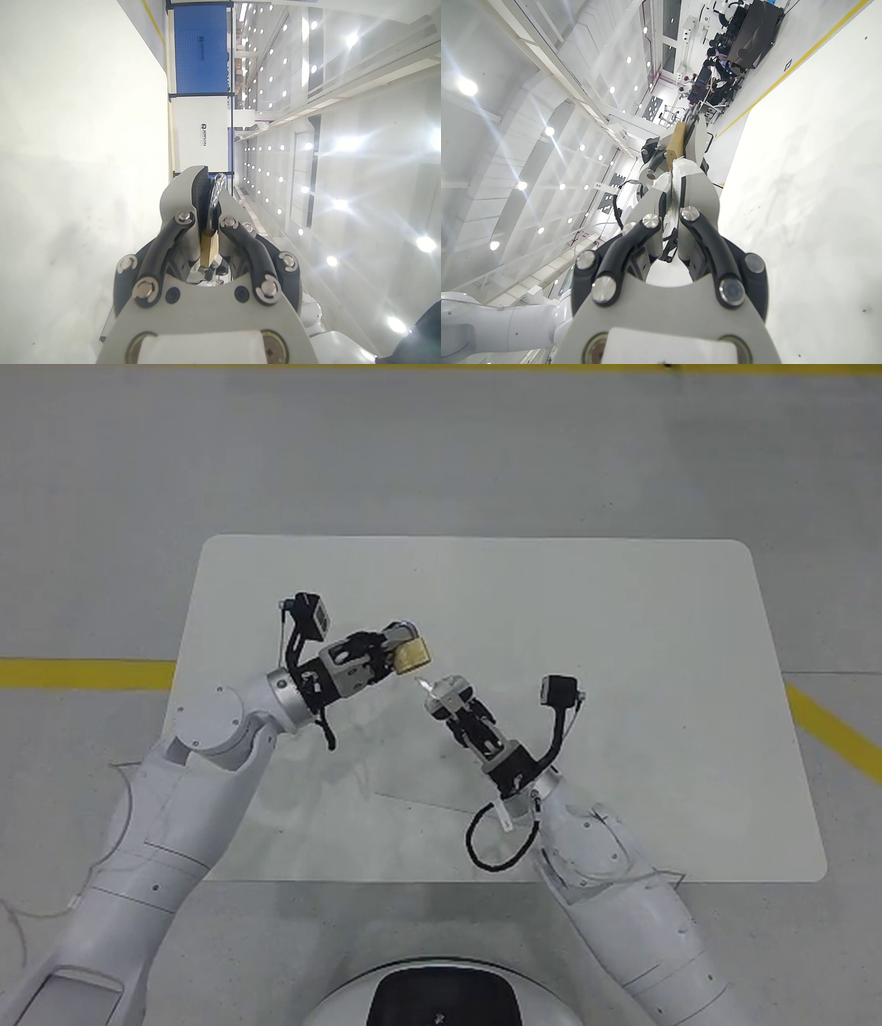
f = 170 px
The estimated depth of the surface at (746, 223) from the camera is 36.8 cm.
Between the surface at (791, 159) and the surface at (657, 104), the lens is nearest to the surface at (791, 159).
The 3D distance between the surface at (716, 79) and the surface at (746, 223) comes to 457.3 cm.
